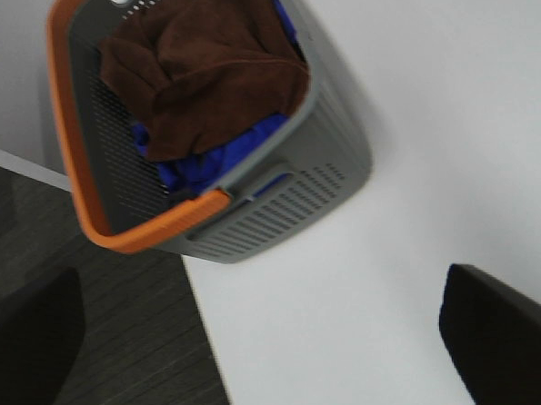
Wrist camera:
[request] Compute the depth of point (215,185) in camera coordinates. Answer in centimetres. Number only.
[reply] 35.0
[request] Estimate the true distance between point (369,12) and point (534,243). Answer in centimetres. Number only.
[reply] 32.9
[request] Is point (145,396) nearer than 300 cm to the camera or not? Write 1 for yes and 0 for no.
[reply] 1
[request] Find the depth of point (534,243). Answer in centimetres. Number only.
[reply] 40.8
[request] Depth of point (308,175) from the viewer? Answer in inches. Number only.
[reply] 16.0
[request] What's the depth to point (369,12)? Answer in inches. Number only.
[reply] 21.8
